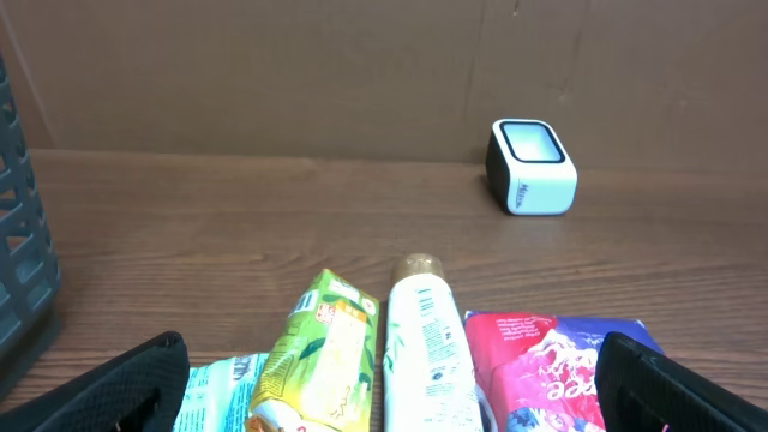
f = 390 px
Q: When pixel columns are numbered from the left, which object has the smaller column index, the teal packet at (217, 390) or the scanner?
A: The teal packet.
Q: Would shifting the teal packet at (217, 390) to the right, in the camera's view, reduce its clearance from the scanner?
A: Yes.
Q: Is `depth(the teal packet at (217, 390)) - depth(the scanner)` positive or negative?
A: Negative.
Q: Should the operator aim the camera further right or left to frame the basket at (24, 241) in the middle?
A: Left.
